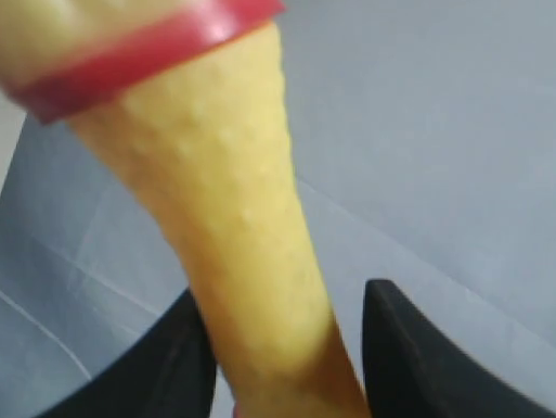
point (90, 307) camera depth: 61.3 cm
closer to viewer point (334, 165) vs point (258, 391): point (258, 391)
point (513, 5) depth (from camera): 38.3 cm
depth of point (393, 32): 41.6 cm
